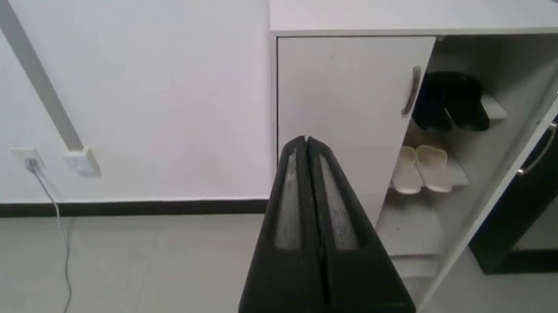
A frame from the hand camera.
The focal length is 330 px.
> which one is more distant the spot at (150, 311) or the spot at (397, 120)
Answer in a sentence.
Comparing how far the spot at (150, 311) and the spot at (397, 120) are from the camera, the farther is the spot at (150, 311).
> How far from the camera would you say the spot at (204, 153) is? Answer in a sentence.
The depth of the spot at (204, 153) is 101.5 cm.
> how far the spot at (397, 120) from the spot at (432, 70)
Answer in a sentence.
Measured in 3D, the distance from the spot at (397, 120) to the spot at (432, 70) is 35.1 cm.
> Can you measure the spot at (553, 114) to the spot at (20, 248)? Answer in a sentence.
The 3D distance between the spot at (553, 114) and the spot at (20, 248) comes to 149.3 cm.
> Q: distance between the spot at (204, 153) and the spot at (150, 311)? Answer in a sentence.
The spot at (150, 311) lies at a distance from the spot at (204, 153) of about 48.7 cm.
